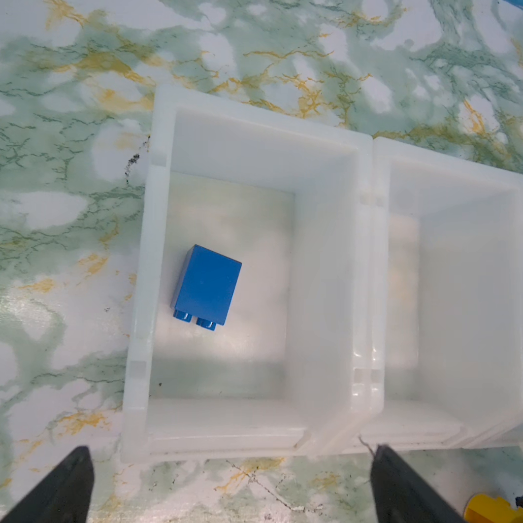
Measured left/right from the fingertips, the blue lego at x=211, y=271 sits 0.9 cm left.
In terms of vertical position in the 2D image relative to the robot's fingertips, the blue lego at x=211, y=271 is further up.
